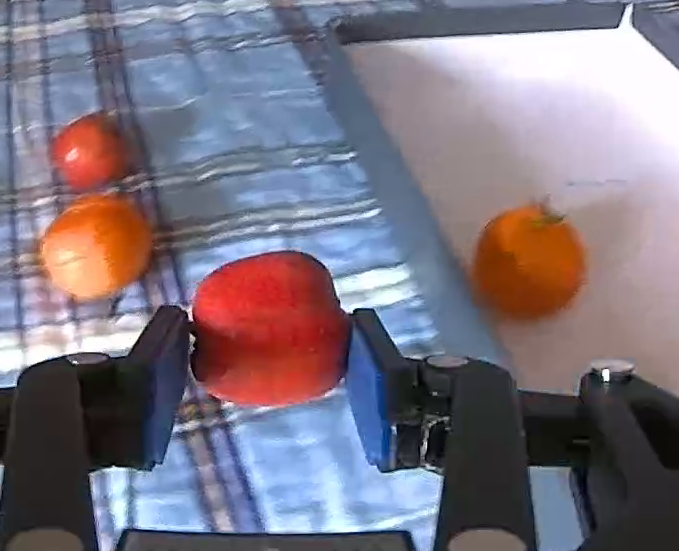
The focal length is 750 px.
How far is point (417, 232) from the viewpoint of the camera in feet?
0.835

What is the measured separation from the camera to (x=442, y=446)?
0.358 ft

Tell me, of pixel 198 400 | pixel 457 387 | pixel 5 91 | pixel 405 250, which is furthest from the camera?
pixel 5 91

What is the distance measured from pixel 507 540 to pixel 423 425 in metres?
0.042

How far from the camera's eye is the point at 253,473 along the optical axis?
21.5cm

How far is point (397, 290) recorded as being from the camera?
27.4 centimetres

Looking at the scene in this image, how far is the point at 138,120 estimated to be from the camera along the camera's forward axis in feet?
1.084

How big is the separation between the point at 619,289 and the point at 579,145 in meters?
0.088

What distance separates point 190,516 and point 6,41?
294 millimetres

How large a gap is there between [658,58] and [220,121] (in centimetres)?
22.5

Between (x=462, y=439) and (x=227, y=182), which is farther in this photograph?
(x=227, y=182)

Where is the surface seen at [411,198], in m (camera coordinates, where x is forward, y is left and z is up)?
(0.251, -0.024, 0.026)

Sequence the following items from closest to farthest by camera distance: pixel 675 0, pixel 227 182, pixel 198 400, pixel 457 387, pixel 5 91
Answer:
pixel 457 387
pixel 198 400
pixel 227 182
pixel 5 91
pixel 675 0

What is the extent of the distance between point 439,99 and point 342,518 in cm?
21.3

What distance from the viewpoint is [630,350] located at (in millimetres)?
254

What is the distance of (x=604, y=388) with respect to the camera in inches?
3.88

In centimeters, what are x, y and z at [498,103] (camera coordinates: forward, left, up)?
(34.8, -7.8, 8.1)

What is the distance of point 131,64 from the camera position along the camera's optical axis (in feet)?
1.185

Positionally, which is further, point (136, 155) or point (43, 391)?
point (136, 155)

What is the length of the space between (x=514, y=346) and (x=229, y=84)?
0.192 meters

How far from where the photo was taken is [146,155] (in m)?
0.315

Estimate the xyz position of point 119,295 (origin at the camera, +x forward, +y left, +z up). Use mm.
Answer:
(262, 79, -8)

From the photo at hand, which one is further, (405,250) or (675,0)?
(675,0)
